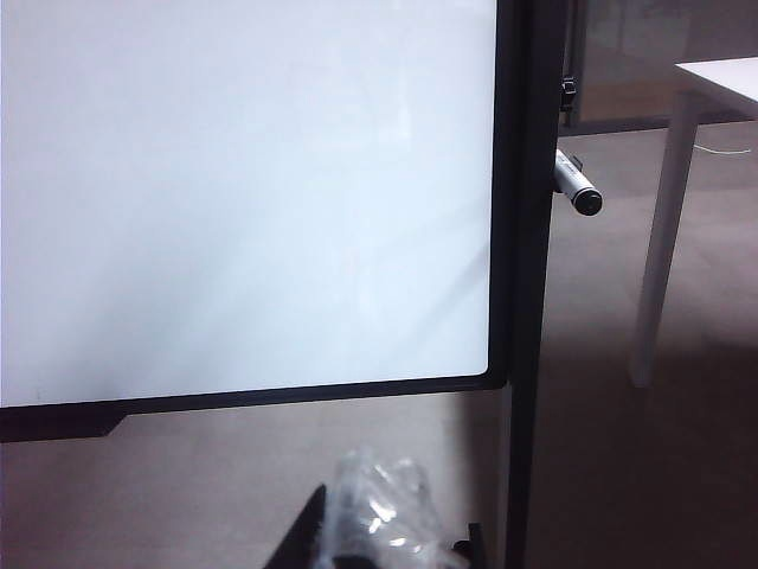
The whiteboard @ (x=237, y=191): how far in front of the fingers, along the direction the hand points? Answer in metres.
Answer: 0.280 metres
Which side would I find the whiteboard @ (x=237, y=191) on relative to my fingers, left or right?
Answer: left
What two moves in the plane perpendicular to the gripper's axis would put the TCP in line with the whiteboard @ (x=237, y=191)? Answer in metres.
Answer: left by 0.098 metres, then down by 0.057 metres
